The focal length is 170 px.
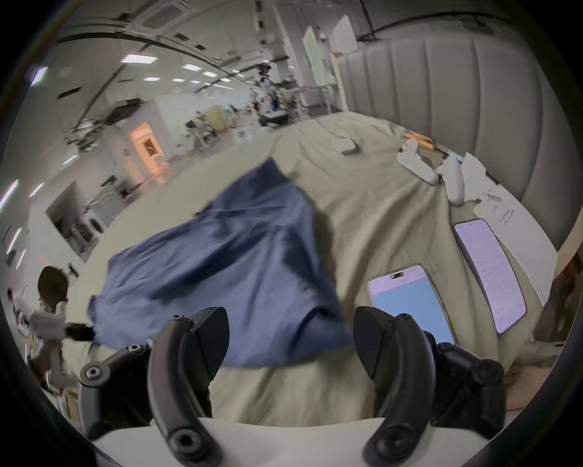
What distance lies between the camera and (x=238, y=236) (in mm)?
246

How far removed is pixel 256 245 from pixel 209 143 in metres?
5.900

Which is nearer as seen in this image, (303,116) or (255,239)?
(255,239)

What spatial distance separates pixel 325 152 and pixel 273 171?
0.174m

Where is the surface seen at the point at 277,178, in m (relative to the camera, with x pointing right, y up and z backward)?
(-0.030, 0.115, -0.345)

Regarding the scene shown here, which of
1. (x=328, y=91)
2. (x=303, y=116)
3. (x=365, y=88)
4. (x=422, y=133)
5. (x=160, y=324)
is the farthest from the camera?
(x=303, y=116)

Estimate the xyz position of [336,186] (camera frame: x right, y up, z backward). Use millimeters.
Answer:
(83, 87, -304)

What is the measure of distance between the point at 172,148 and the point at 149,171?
1354 mm

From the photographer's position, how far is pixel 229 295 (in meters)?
0.195

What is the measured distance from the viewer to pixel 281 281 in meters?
0.173

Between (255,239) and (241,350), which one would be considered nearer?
(241,350)

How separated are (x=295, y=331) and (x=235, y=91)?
752.1 centimetres

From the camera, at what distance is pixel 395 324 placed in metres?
0.067

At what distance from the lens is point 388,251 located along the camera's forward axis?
186 mm

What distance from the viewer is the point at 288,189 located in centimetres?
32.3

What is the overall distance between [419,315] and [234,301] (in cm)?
19.9

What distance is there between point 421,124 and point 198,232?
0.677 m

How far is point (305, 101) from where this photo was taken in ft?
12.293

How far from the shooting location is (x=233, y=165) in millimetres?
568

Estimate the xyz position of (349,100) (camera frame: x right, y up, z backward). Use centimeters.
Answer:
(30.5, 69.9, -69.6)

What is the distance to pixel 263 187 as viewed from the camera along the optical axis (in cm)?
34.0

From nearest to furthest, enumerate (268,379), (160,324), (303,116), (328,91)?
(268,379) < (160,324) < (328,91) < (303,116)
